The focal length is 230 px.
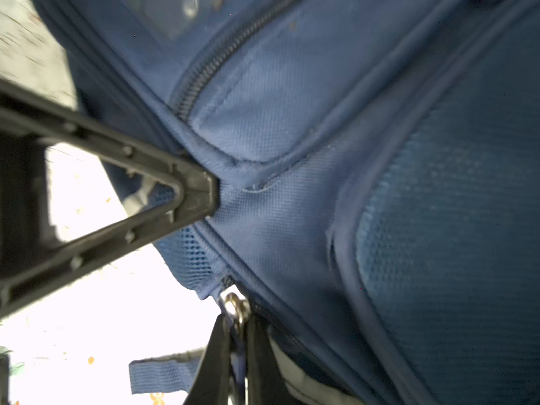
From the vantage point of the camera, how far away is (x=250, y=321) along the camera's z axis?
0.085 meters

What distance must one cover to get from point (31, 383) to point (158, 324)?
0.535 ft

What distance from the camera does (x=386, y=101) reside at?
64 mm

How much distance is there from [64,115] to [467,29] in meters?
0.106

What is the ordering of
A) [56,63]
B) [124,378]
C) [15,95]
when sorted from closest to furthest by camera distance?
1. [15,95]
2. [124,378]
3. [56,63]

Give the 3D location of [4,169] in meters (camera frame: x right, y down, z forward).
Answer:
(-0.071, -0.008, 0.052)

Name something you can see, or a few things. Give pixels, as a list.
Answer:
- round metal zip ring (236, 307)

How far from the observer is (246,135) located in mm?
70

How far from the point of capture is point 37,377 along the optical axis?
211mm

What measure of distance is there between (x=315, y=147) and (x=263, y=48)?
3.2 cm

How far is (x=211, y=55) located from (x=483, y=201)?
0.083m

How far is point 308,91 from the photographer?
66mm

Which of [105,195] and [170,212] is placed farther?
[105,195]

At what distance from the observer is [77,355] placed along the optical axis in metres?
0.208

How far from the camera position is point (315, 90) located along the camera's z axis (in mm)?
66

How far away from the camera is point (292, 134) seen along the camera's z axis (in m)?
0.068

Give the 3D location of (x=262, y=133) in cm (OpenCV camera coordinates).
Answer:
(-0.3, -2.0, 6.9)

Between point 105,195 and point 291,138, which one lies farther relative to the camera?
point 105,195
